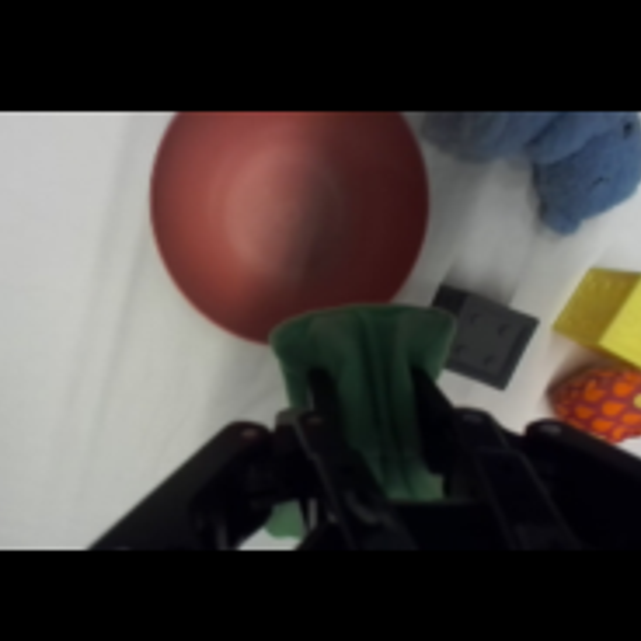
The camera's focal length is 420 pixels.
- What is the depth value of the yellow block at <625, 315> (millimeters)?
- Roughly 301 mm from the viewpoint.
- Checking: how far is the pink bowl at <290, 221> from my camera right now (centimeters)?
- 32.3 cm.
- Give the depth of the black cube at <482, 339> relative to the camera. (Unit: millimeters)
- The camera is 303 mm from the black cube at <482, 339>.
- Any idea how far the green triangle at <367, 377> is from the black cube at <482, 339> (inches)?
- It's about 7.3 in.
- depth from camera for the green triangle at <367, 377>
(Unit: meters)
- Roughly 0.145 m.
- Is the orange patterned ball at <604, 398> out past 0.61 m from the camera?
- No.
